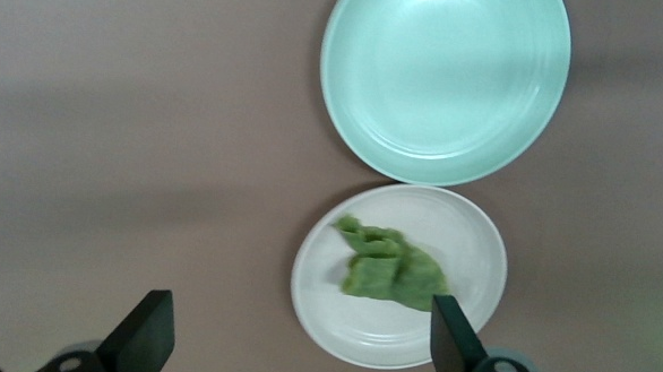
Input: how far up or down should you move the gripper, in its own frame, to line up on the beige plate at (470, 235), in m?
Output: 0.039 m down.
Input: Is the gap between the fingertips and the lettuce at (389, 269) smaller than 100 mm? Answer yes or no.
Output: No.
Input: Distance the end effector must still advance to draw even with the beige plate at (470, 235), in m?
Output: 0.239 m.
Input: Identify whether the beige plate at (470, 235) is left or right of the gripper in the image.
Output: Right.
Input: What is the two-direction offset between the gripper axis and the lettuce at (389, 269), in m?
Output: 0.062 m right and 0.063 m down.
